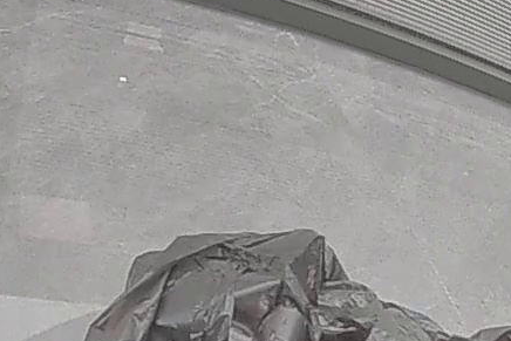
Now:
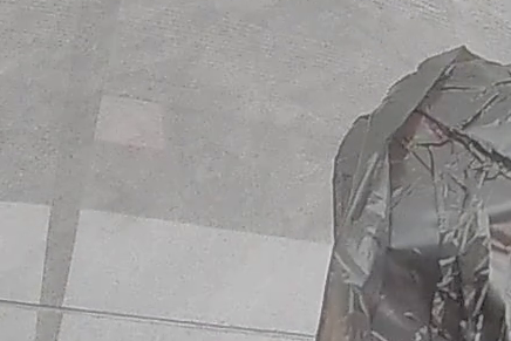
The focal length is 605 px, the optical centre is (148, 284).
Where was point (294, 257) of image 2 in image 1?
out of view
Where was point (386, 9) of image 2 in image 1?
[266, 124]
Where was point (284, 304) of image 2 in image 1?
out of view
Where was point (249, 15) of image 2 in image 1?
[115, 145]
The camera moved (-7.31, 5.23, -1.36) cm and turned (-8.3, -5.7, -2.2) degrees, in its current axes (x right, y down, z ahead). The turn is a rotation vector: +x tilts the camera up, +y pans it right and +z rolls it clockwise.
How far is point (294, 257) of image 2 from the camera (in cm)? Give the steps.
In image 1: out of view, so can't triangulate
Estimated depth ≈ 42.2 cm
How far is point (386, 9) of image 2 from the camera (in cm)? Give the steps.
In image 1: (266, 124)
Lens distortion: too large to triangulate
Estimated depth ≈ 69.9 cm
